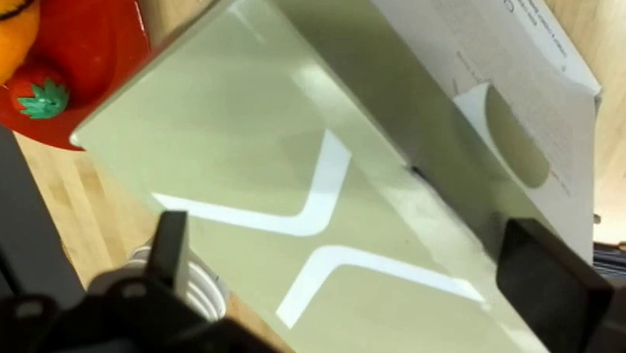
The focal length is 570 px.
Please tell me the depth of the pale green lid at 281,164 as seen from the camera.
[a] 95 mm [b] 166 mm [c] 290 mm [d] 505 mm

[b] 166 mm

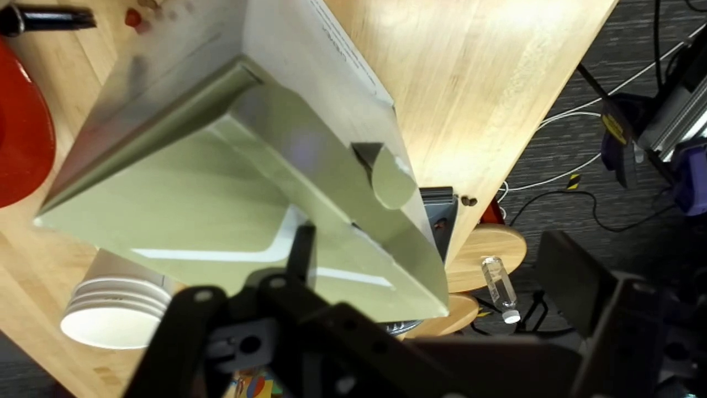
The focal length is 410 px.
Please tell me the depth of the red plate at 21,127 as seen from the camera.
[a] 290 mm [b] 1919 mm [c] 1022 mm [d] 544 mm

[a] 290 mm

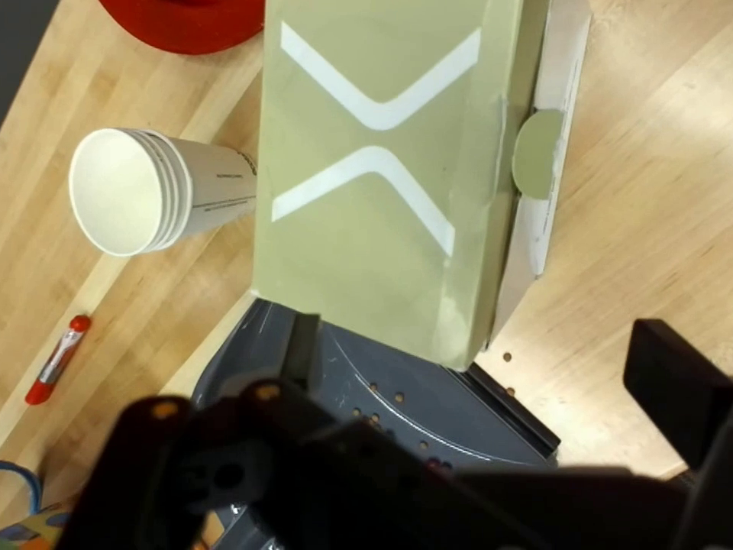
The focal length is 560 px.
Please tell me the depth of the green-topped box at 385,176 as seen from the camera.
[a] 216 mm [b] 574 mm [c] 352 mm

[a] 216 mm

